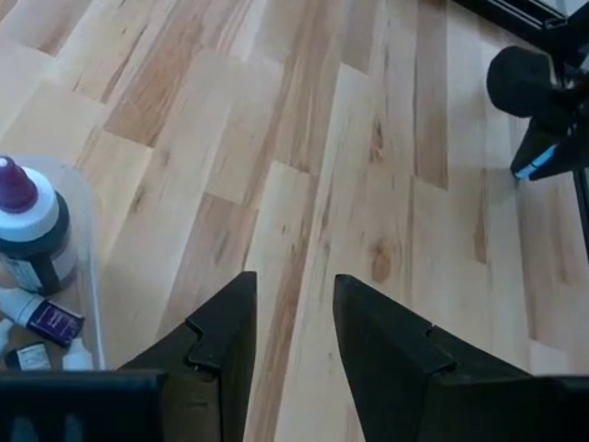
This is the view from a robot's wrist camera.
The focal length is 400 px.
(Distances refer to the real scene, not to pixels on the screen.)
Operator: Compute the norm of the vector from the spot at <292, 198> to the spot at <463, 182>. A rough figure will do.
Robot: approx. 20 cm
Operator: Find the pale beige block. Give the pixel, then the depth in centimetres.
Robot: no pale beige block in this image
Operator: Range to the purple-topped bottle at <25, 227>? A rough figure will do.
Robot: approx. 15 cm
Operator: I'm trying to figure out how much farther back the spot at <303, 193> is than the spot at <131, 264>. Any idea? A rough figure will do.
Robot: approx. 8 cm
